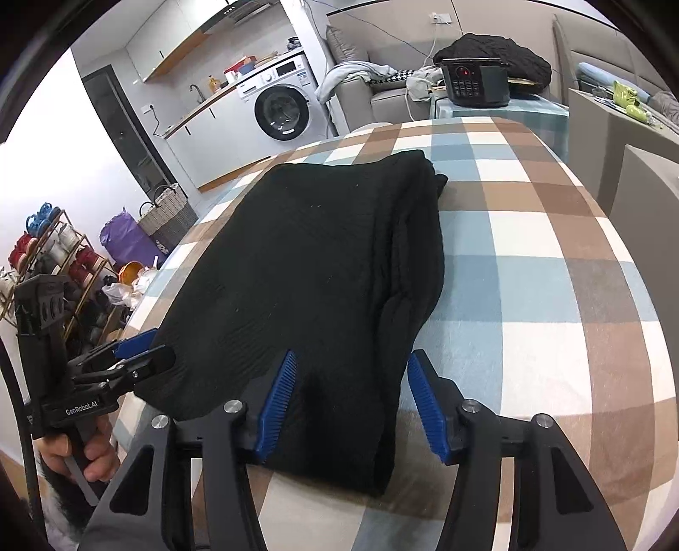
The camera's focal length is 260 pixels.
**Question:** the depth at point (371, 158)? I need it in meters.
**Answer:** 0.398 meters

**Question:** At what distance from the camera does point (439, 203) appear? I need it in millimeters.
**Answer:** 267 millimeters

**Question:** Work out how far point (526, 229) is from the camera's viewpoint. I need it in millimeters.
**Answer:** 206 millimeters

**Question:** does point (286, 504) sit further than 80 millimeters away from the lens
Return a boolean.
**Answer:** true

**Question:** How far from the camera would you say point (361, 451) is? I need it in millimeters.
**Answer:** 122 millimeters

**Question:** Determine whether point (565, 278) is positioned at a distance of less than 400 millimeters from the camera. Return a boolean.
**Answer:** true

